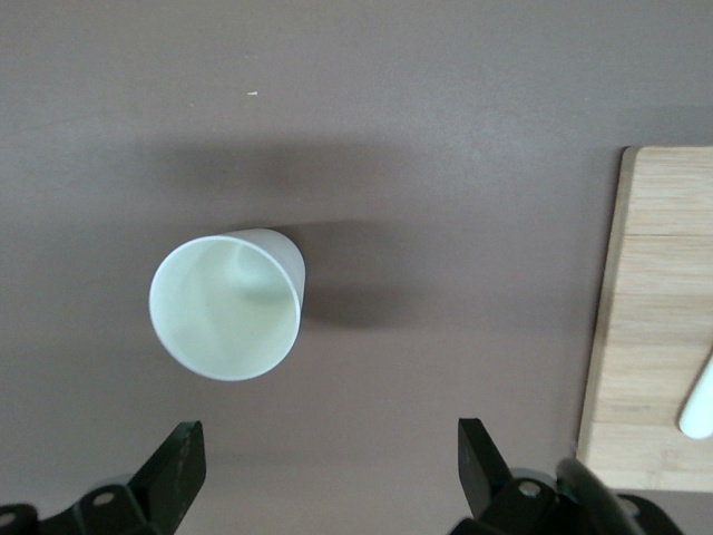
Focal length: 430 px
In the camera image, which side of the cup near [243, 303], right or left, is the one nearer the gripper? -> Right.
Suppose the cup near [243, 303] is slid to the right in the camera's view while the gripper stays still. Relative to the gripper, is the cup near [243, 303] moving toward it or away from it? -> Toward it.
